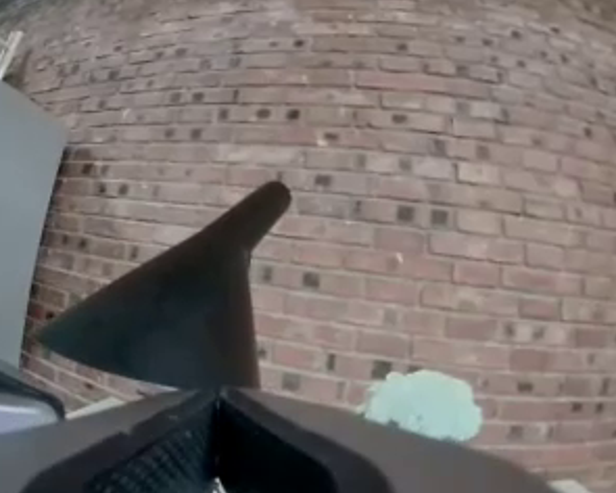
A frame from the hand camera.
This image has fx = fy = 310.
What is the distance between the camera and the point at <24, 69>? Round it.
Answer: 86 cm
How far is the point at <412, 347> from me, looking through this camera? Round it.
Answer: 70 cm
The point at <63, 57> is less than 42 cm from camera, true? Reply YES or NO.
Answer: NO
